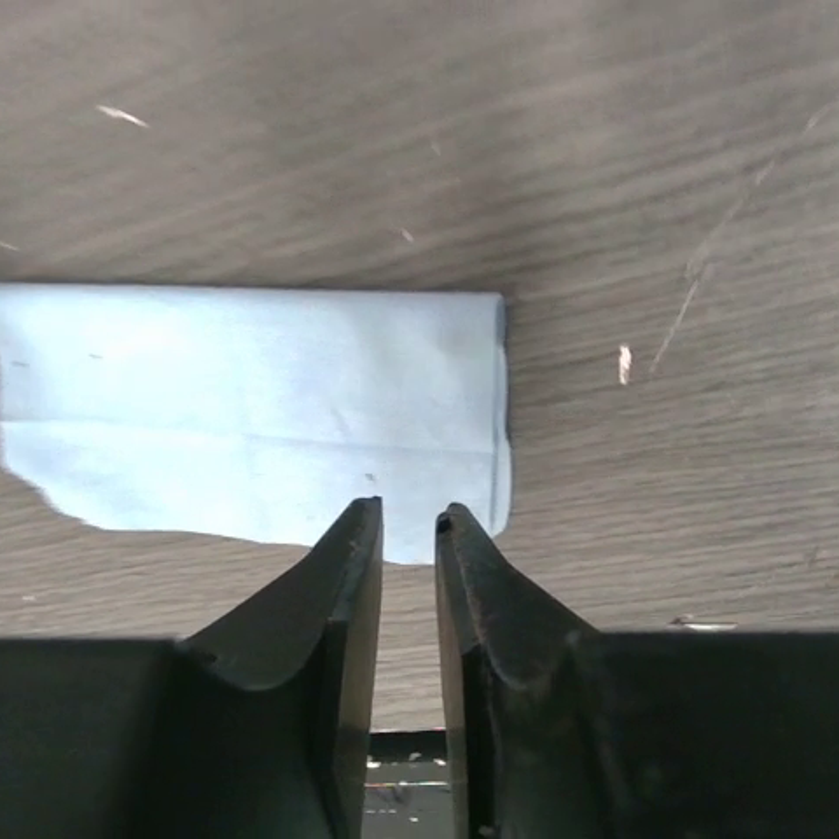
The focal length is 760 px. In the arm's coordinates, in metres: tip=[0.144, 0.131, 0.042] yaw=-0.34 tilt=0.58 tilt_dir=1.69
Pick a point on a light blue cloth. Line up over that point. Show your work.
Light blue cloth: at (214, 409)
Going straight down, the gripper lands at: (445, 456)
Error right in the image ≈ -0.060 m
Error up in the image ≈ 0.007 m
Image right, in the arm's axes = (cos(yaw), sin(yaw)) = (cos(-0.34), sin(-0.34)) = (0.943, -0.333)
Image up, in the arm's axes = (-sin(yaw), cos(yaw)) = (0.333, 0.943)
Move = error right × image right + error up × image up = -0.060 × (0.943, -0.333) + 0.007 × (0.333, 0.943) = (-0.054, 0.027) m
Target = tip + move = (0.144, 0.131) + (-0.054, 0.027) = (0.090, 0.158) m
Length of the move = √((-0.054)² + 0.027²) = 0.060 m
Lined up already (within 0.02 m)? 0.060 ≥ 0.02, so no
